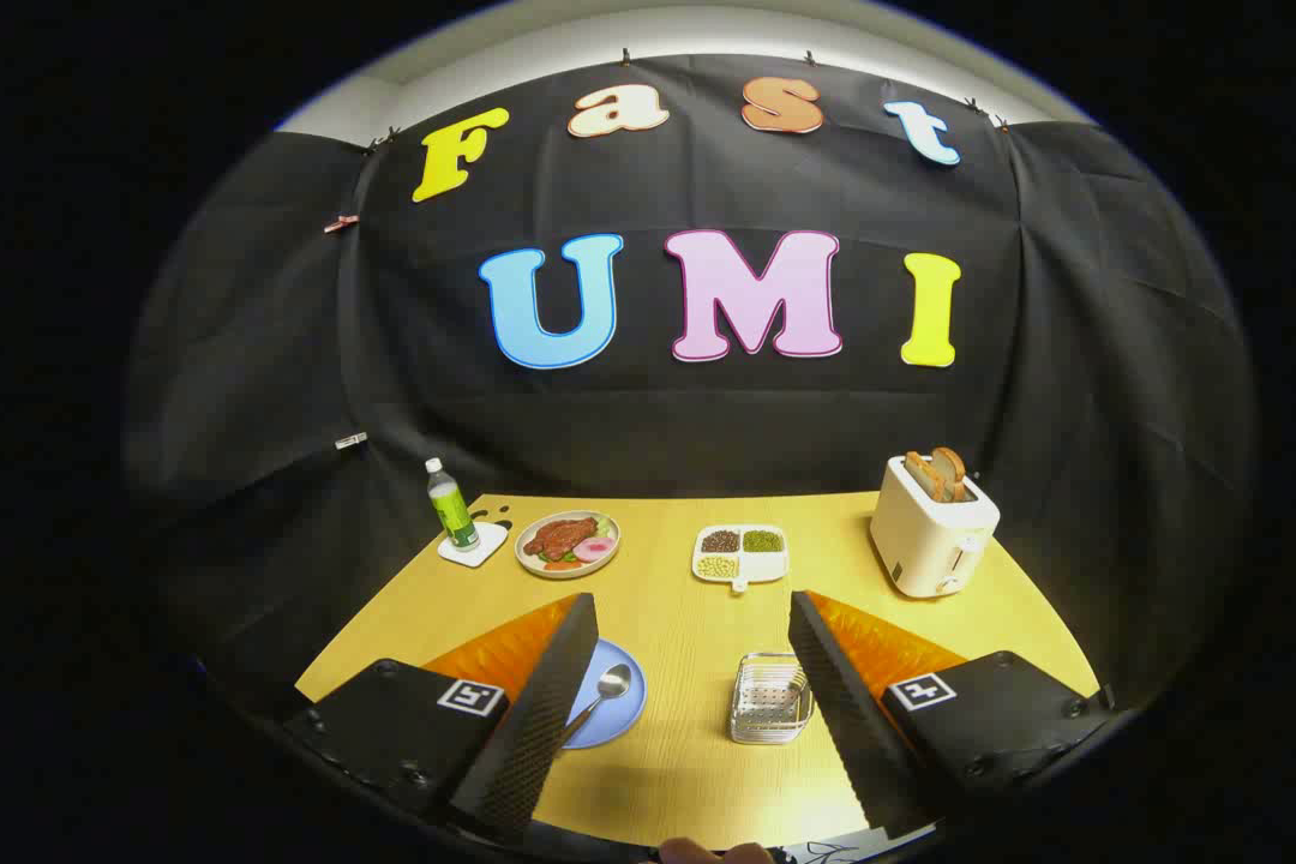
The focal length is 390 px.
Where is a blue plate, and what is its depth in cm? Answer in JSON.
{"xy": [615, 715], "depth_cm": 34.3}
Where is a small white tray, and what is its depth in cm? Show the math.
Position in the image: (763, 565)
Endpoints: (691, 559), (789, 559)
Size in the image = 789 - 691 = 98 px
Real size ≈ 16.3 cm
Distance = focal length × real size / size in the image = 390 × 16.3 / 98 = 64.9 cm
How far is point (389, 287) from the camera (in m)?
0.719
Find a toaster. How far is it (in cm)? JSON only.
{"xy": [934, 535], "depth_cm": 42.4}
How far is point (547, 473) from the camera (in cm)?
92.2
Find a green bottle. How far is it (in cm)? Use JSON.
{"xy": [449, 505], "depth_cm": 64.3}
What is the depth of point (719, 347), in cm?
77.7
